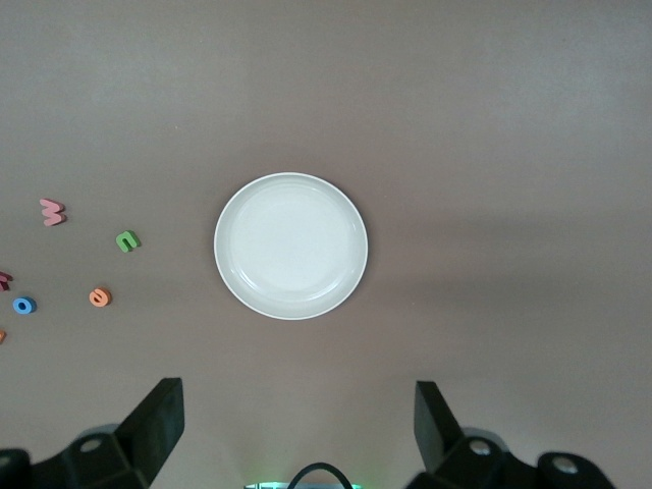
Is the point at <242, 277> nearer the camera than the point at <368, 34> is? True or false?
False
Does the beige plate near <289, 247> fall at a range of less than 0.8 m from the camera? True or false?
True
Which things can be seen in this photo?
A white plate, several small colorful letter-shaped pieces, and black gripper parts are in view.
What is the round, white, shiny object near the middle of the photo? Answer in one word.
Plate
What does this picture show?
An empty white plate sits on a plain grayish surface with small colorful letter-shaped pieces to its left and black gripper parts along the bottom edge.
